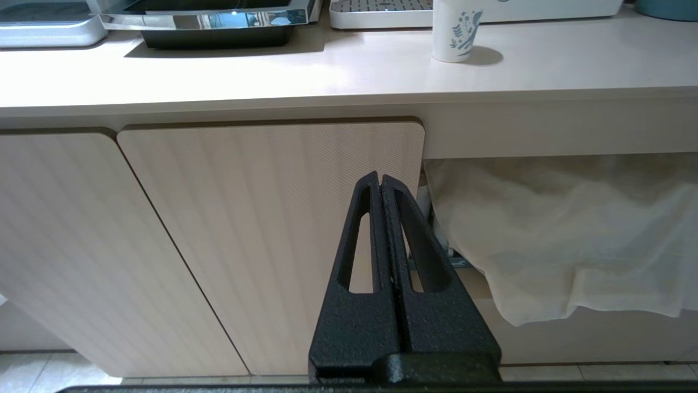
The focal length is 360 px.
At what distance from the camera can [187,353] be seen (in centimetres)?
91.1

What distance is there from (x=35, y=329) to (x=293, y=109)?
111.4 cm

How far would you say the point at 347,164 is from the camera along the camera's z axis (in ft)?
1.61

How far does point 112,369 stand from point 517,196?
1.15 m

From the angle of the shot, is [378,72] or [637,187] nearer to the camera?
[378,72]

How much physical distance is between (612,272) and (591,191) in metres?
0.20

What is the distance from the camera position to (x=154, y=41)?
0.54 m

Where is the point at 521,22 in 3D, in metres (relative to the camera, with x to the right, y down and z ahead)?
(0.294, -0.303, 0.610)

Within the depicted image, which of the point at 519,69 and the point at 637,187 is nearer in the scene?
the point at 519,69

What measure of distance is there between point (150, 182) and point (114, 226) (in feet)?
0.44

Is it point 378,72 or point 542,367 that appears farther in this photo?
point 542,367

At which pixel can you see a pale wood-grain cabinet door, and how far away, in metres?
[262, 229], 0.583 metres

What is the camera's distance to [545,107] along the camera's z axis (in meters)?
0.44

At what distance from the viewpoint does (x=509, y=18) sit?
597 mm

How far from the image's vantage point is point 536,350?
37.54 inches

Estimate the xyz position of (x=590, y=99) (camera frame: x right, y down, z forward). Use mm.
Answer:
(299, -123, 439)

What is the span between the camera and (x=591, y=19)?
61.2cm

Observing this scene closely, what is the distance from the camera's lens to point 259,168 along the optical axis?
49.7 centimetres
